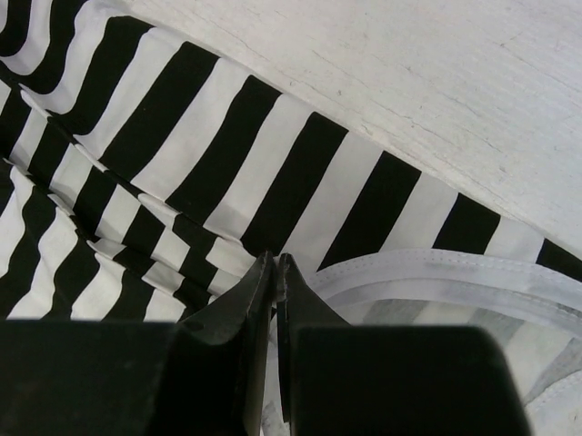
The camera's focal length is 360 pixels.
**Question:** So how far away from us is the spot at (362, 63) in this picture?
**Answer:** 17.2 cm

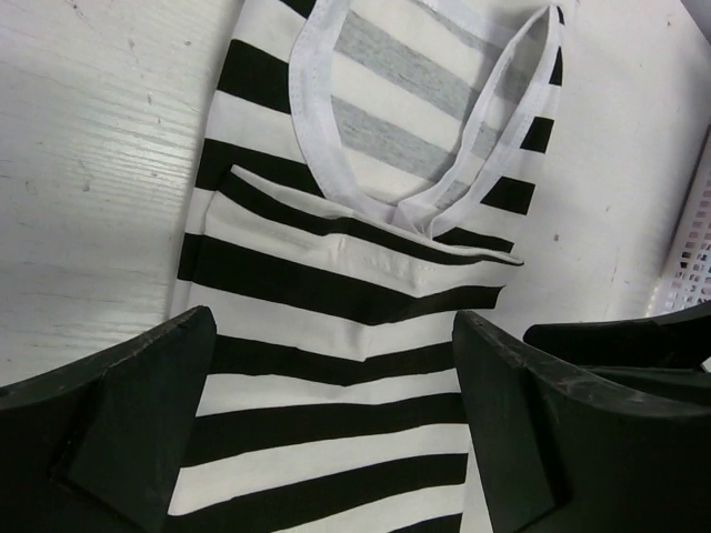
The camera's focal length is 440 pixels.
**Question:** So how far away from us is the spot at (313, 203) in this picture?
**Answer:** 21.0 cm

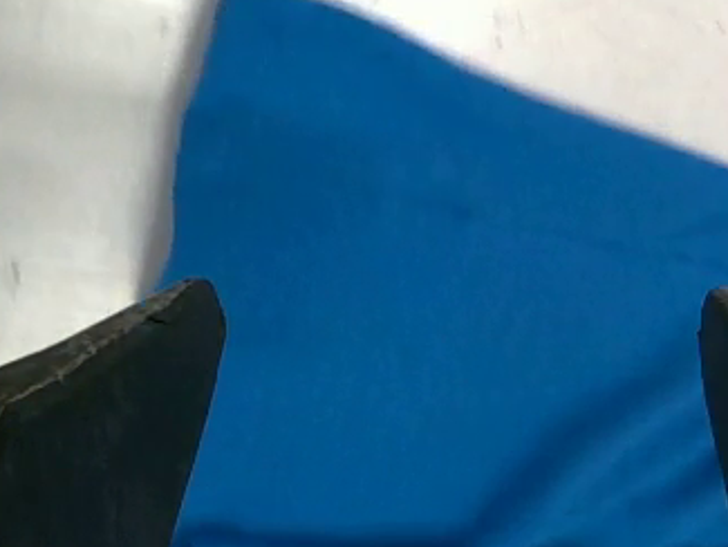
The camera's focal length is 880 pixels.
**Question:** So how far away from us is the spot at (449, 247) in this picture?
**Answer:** 27.6 cm

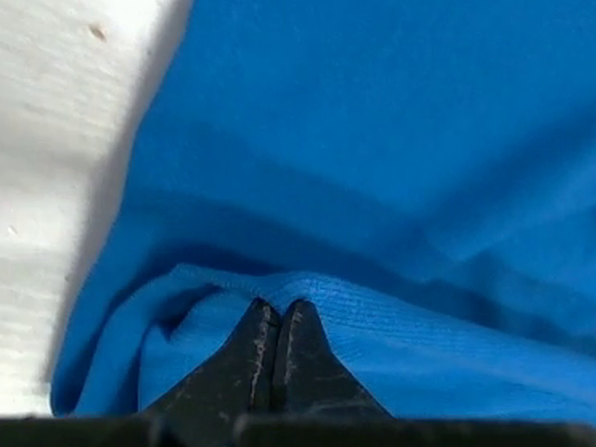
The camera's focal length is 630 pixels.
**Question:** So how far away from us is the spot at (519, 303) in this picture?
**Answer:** 28.3 cm

